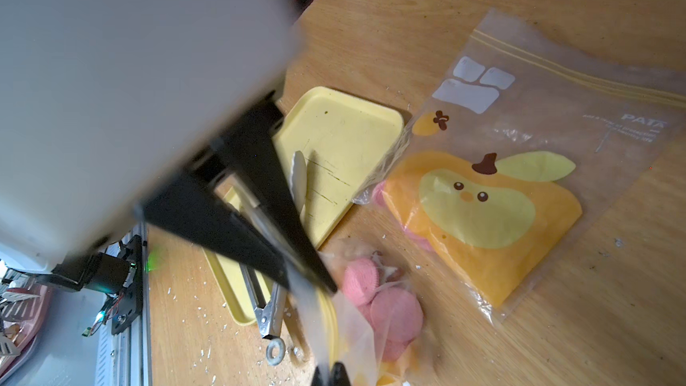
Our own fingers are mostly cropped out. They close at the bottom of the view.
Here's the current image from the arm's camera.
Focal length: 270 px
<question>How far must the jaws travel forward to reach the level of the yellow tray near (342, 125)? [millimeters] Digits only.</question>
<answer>332</answer>
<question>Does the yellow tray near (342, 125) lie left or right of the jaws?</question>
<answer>right</answer>
